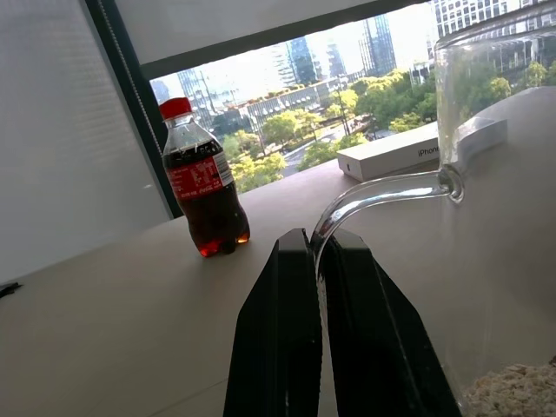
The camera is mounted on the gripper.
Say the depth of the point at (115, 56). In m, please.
0.611 m

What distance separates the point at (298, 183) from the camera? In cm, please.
52.5 cm

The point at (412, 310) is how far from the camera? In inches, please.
2.6 in

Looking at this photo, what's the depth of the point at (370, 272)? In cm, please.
7.1 cm

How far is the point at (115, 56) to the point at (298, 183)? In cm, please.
41.4 cm

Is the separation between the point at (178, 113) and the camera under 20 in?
Yes

